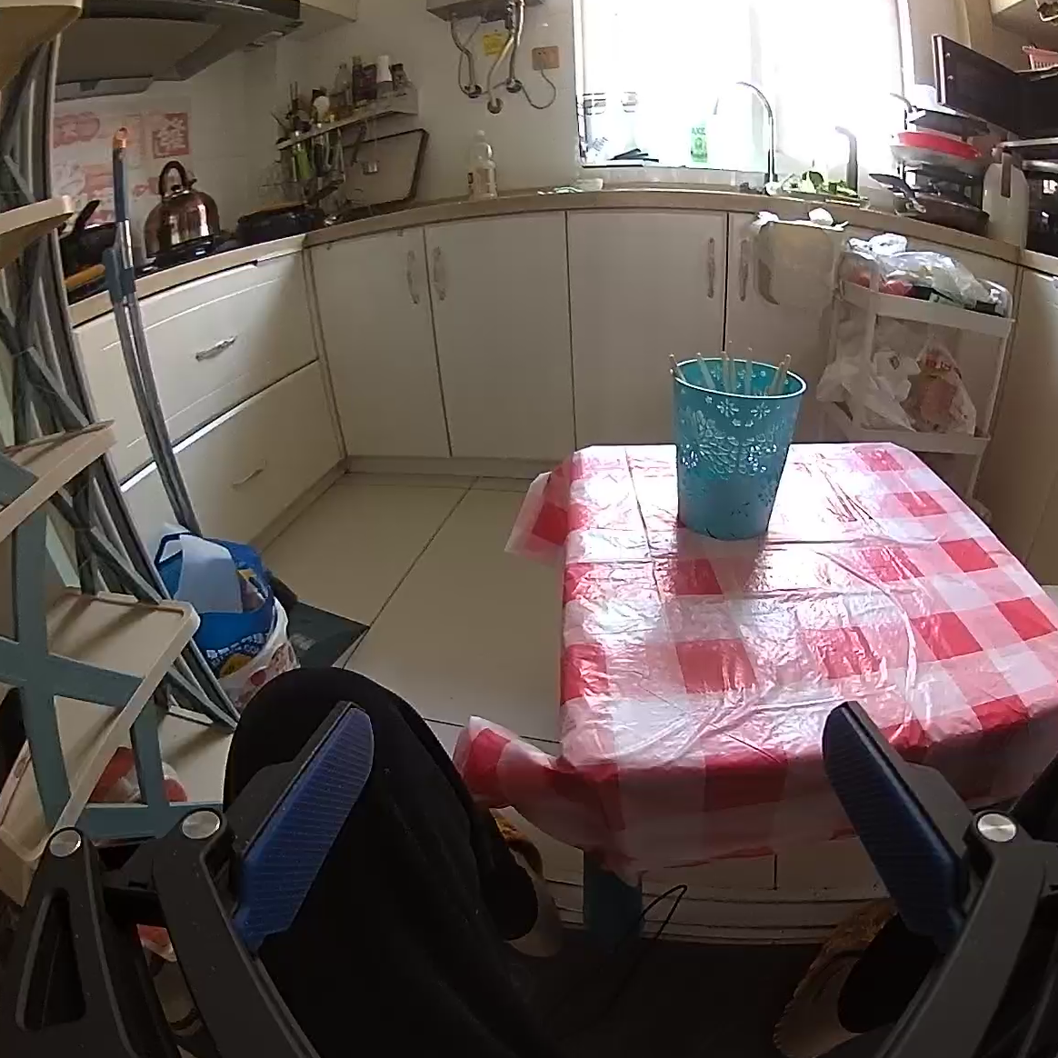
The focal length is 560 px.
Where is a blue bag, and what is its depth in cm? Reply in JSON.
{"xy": [226, 605], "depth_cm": 65.5}
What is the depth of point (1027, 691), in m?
0.358
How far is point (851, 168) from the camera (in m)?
1.248
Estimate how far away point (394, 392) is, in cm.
148.1
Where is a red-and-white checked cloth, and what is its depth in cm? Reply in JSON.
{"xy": [826, 633], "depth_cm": 44.2}
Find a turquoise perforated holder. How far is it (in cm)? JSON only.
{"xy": [737, 455], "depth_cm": 50.4}
